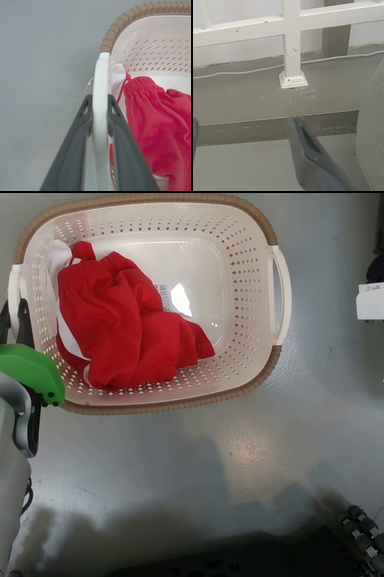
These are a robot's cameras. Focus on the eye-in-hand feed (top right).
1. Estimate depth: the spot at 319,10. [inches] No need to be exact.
Depth: 22 in.
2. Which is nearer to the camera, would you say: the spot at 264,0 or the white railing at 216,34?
The white railing at 216,34 is the nearer one.
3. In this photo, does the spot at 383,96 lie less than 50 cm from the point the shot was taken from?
Yes.
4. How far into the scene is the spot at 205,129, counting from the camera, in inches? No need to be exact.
The depth is 21 in.
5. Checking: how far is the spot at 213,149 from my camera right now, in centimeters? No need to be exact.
The camera is 54 cm from the spot at 213,149.
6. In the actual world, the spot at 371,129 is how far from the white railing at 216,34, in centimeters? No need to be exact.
They're about 39 cm apart.
